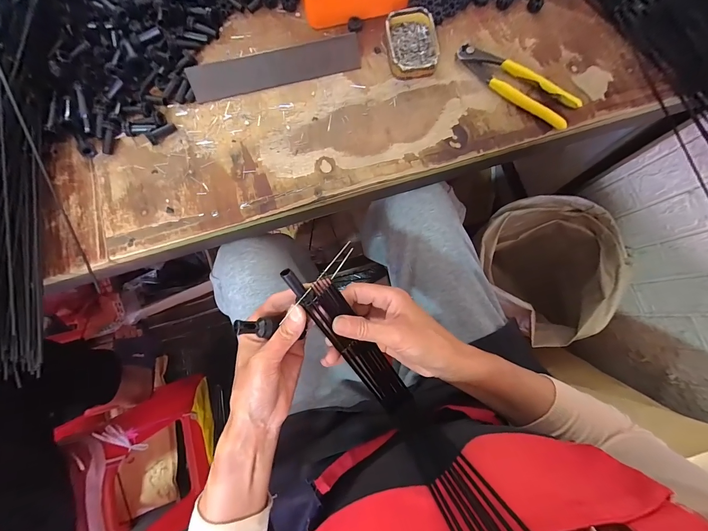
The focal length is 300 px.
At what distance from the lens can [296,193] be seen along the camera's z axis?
0.37 metres

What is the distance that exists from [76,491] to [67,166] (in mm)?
588

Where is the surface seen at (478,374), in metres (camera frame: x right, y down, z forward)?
(0.117, 0.102, 0.281)

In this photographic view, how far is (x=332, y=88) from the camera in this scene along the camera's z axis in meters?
0.39

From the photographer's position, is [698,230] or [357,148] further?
[698,230]

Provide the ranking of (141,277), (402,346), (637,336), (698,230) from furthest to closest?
(141,277) → (637,336) → (698,230) → (402,346)

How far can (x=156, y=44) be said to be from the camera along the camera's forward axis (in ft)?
1.25

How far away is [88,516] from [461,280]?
0.80 m

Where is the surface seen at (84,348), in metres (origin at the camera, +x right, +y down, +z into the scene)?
(-0.621, 0.191, 0.688)

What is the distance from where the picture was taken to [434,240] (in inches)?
15.93

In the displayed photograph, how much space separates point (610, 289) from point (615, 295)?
19 mm

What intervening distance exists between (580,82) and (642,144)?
30.5cm

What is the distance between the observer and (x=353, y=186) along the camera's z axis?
368 millimetres

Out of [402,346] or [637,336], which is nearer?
[402,346]

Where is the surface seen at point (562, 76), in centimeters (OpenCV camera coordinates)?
(26.5, -24.0, 37.9)

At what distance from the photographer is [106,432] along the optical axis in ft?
2.14

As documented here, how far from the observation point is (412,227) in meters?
0.41

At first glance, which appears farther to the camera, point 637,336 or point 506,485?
point 637,336

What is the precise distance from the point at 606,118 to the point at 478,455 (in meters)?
0.43

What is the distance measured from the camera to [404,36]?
15.45 inches

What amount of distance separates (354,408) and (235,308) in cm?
21.0

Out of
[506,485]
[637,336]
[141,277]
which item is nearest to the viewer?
[506,485]

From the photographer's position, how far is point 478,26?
40.2 cm
